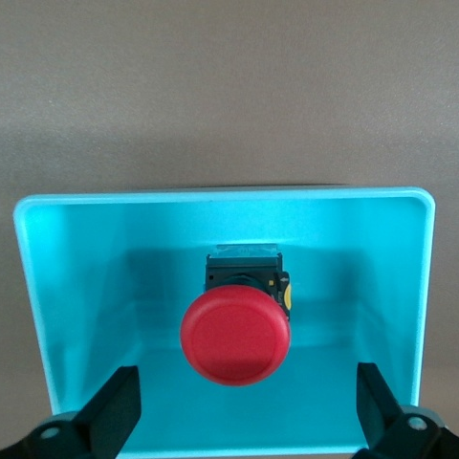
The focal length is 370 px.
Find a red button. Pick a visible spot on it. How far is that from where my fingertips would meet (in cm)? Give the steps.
Where the fingertips would meet: pixel (250, 373), depth ≈ 16.4 cm
Red button: pixel (235, 329), depth ≈ 12.5 cm
Ahead = object depth - fingertip depth = 12.5 - 16.4 = -3.9 cm
Right of the fingertips ≈ -0.2 cm
Down from the fingertips ≈ -3.0 cm
Straight-line distance = sqrt(ahead^2 + right^2 + down^2) = sqrt((-3.9)^2 + (-0.2)^2 + (-3.0)^2) = 4.9 cm
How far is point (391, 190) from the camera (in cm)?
12.6
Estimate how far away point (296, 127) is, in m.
0.19
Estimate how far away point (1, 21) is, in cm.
17.5
